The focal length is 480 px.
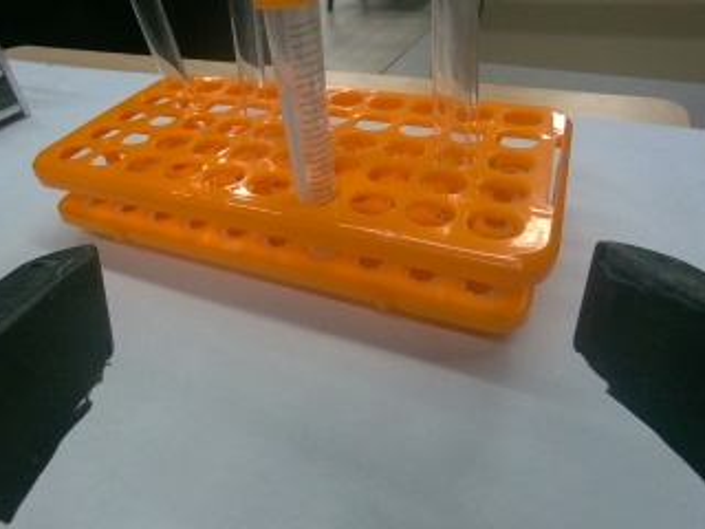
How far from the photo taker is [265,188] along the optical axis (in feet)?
0.668

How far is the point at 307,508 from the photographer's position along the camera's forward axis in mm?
146

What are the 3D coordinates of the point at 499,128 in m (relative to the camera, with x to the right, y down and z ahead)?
(0.067, -0.063, 0.228)

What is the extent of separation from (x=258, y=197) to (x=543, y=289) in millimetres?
129

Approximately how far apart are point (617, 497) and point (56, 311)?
0.159 m

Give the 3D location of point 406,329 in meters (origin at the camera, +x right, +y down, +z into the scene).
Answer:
(0.022, 0.027, 0.200)

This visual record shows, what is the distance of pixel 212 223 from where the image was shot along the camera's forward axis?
0.216 metres

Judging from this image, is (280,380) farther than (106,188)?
No

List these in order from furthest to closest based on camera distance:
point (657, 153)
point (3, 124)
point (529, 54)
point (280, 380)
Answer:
point (529, 54) > point (3, 124) > point (657, 153) > point (280, 380)

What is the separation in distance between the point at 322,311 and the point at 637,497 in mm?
124

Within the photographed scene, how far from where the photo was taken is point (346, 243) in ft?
0.590

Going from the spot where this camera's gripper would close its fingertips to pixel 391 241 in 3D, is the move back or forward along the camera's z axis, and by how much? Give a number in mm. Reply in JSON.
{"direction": "forward", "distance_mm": 60}

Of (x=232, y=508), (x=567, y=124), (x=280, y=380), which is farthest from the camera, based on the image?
(x=567, y=124)

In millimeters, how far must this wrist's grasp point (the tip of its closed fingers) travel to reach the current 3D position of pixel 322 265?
84

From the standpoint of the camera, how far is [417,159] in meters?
0.209

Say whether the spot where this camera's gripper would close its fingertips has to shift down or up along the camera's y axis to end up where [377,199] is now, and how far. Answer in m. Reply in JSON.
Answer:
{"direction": "up", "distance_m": 0.032}

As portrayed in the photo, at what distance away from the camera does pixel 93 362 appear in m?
0.079

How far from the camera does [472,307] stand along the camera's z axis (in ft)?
0.587

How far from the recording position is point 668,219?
256 mm

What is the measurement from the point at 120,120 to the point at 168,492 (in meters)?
0.204

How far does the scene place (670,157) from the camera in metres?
0.301

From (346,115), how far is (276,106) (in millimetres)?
40

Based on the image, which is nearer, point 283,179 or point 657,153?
point 283,179

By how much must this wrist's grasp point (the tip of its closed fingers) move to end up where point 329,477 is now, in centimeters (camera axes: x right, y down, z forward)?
(-0.6, 6.2, 4.0)

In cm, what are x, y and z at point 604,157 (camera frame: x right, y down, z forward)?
(15.1, -6.4, 30.2)

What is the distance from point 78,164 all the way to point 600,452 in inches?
9.60

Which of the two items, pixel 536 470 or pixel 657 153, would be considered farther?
pixel 657 153
